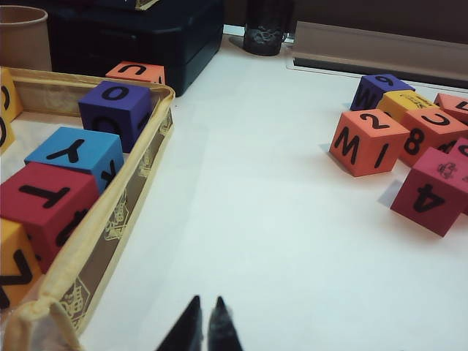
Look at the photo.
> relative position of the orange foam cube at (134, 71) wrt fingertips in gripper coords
0.114 m left, 0.000 m up, 0.323 m forward
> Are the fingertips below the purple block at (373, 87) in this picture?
yes
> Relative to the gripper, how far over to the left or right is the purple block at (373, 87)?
0.180 m right
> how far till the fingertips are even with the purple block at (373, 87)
0.377 m
